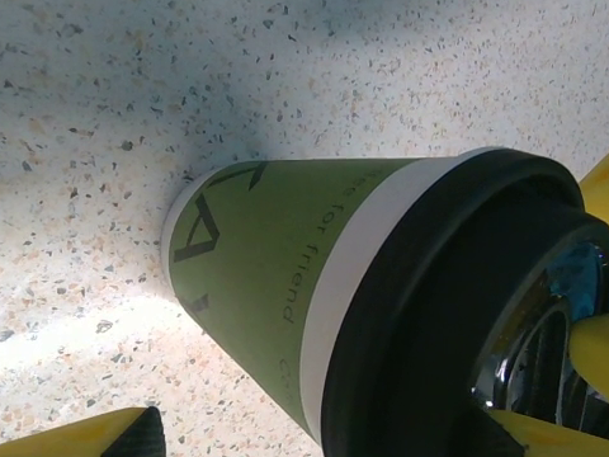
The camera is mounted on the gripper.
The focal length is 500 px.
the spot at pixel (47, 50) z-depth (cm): 14.4
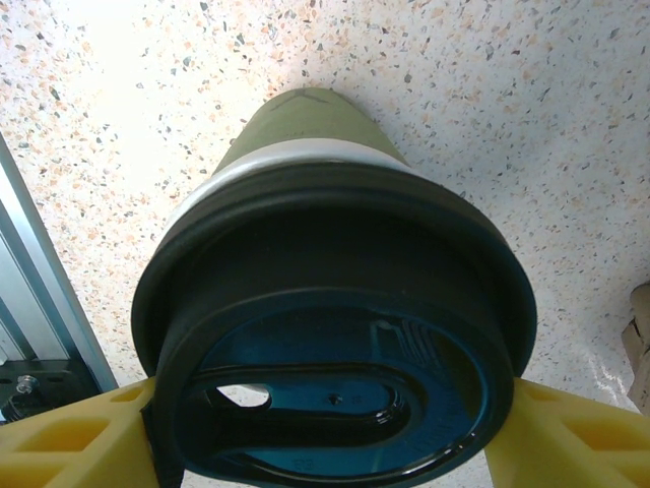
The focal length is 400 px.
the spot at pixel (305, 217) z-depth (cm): 6.7
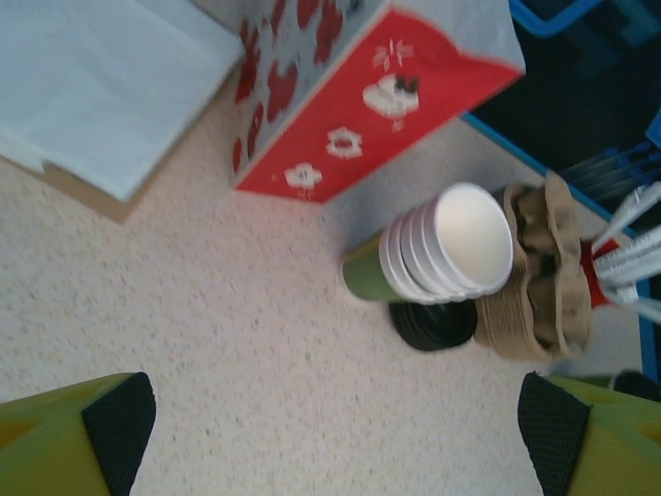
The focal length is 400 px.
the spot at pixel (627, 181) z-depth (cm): 72.7
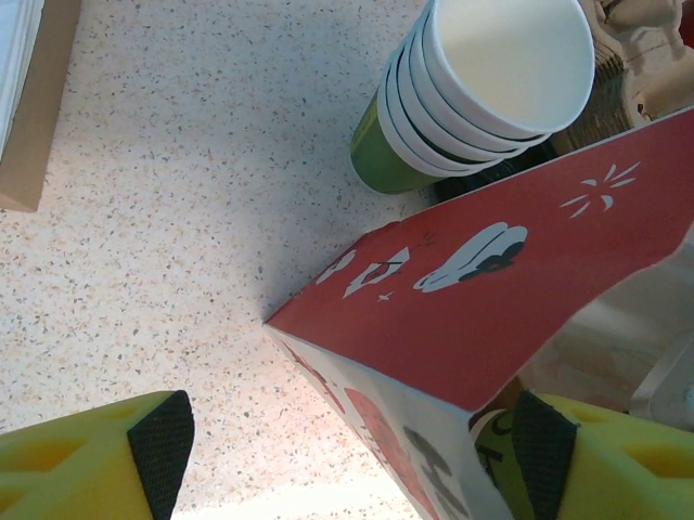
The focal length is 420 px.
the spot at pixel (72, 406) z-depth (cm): 27.3
